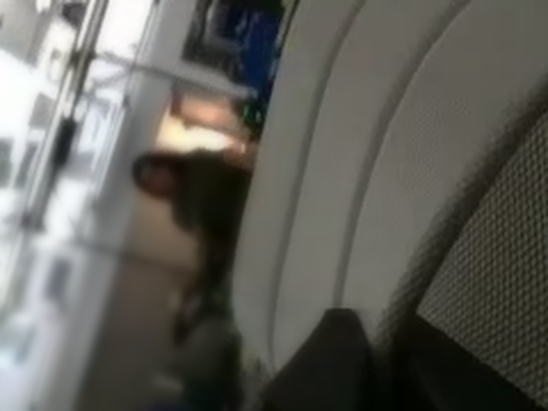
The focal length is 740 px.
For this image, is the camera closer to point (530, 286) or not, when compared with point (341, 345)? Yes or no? No.
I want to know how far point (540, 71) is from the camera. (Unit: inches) Its depth is about 3.5 inches.
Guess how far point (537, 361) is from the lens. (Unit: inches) I'd say 4.9 inches.
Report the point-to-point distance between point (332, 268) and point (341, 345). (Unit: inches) About 0.9 inches.
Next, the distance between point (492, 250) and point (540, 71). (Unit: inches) Looks like 1.7 inches.
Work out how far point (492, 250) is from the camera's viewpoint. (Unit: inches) I'd say 4.9 inches.
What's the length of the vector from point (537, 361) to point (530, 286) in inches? It's about 0.5 inches.
